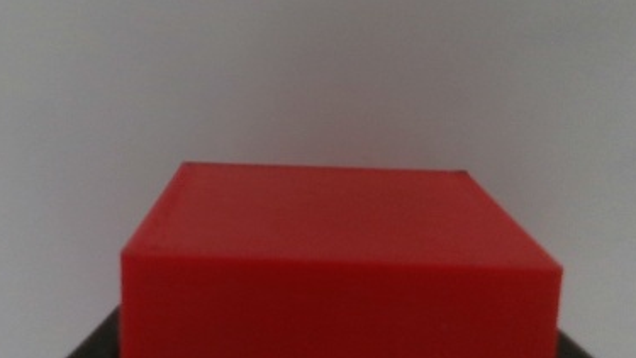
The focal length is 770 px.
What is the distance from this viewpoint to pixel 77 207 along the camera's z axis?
0.17 metres

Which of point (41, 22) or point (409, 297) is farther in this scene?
point (41, 22)

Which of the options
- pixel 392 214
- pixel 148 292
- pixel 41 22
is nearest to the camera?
pixel 148 292

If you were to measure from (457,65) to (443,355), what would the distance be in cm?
8.8

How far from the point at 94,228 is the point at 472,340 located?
0.352 ft

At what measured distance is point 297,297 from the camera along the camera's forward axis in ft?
0.30

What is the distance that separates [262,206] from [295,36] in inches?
2.24

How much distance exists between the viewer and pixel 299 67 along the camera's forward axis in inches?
6.62

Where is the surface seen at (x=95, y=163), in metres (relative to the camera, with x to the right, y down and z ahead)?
(-0.050, -0.003, 0.172)

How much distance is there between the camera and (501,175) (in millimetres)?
173

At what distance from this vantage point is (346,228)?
0.11 m

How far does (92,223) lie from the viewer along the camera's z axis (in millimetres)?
175

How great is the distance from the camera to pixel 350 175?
0.511ft

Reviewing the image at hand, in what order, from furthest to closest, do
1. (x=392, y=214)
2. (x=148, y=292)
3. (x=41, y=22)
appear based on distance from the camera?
(x=41, y=22) → (x=392, y=214) → (x=148, y=292)

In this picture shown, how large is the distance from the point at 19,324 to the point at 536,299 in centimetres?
13.1

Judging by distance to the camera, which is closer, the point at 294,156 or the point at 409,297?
the point at 409,297

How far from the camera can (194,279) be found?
0.09 metres

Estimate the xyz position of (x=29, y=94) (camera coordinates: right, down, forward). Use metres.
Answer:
(-0.064, -0.019, 0.168)

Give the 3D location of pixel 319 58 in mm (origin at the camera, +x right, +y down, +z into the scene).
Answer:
(0, -26, 168)

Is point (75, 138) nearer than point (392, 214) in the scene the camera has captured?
No

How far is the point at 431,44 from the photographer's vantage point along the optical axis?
167 mm

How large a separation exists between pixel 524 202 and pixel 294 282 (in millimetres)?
96

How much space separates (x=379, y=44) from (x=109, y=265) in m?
0.08
